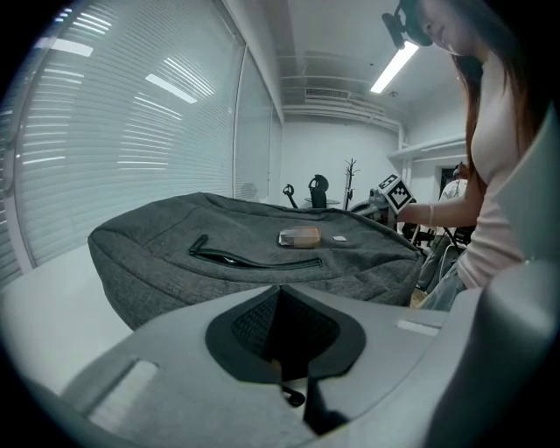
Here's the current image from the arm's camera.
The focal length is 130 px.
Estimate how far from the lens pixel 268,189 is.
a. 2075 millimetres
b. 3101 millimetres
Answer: a.
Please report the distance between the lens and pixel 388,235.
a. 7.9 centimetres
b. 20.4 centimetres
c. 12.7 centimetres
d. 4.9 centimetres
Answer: b.
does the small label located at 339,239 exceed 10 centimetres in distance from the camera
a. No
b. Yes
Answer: b.
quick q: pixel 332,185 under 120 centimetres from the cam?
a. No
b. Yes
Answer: a.
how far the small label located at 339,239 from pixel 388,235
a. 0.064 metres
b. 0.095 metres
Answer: b.
